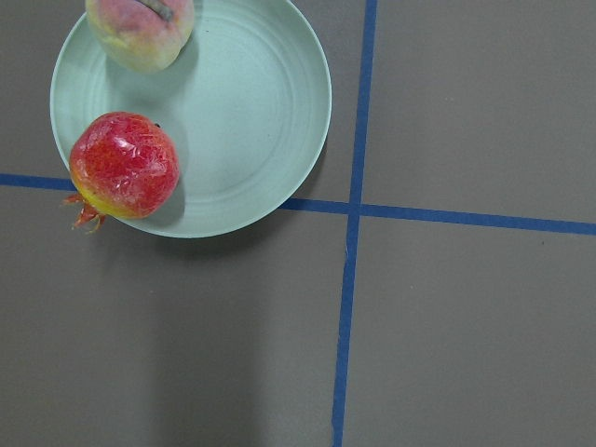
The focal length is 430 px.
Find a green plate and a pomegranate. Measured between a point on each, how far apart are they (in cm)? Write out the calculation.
Green plate: at (240, 102), depth ≈ 37.8 cm
Pomegranate: at (123, 162), depth ≈ 30.1 cm
Gap across the image ≈ 9.6 cm
Depth gap = 37.8 − 30.1 = 7.7 cm
Total distance = √(gap across the image² + depth gap²) = √(9.6² + 7.7²) = 12.3 cm
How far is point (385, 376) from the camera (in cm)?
37.1
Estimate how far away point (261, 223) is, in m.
0.378
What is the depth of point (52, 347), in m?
0.369
